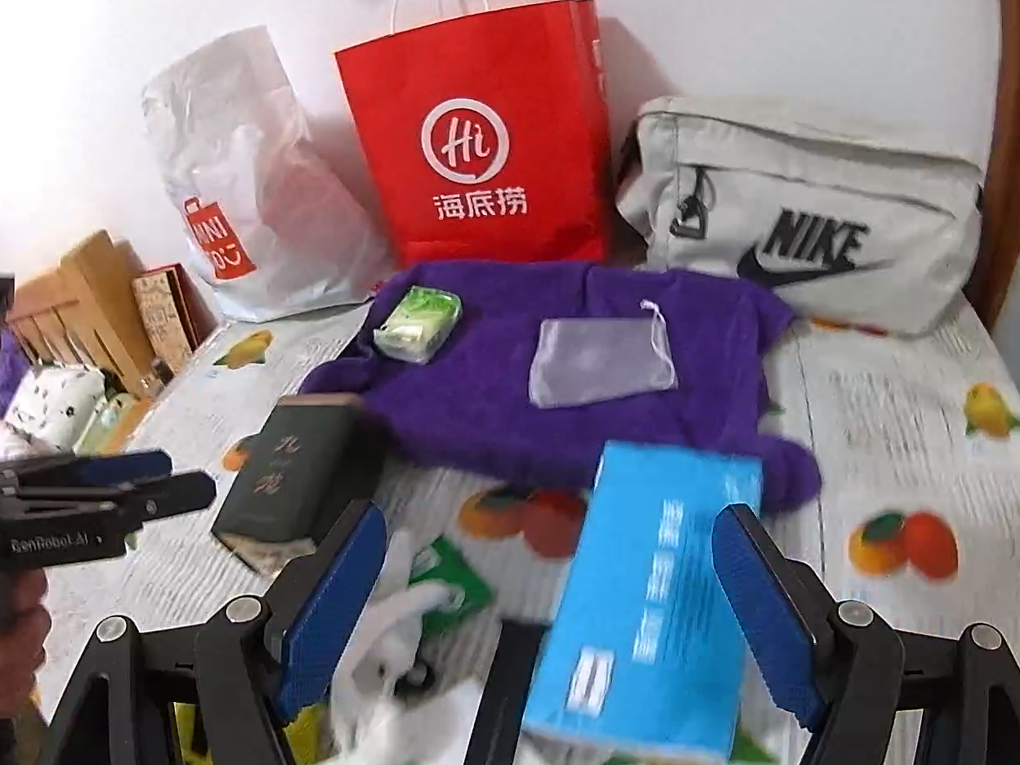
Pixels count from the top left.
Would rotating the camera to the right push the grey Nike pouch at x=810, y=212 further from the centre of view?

no

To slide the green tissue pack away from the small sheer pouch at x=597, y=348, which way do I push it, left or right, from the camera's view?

left

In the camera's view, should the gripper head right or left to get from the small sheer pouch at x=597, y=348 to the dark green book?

left

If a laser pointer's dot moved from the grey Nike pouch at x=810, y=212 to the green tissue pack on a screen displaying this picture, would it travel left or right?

left

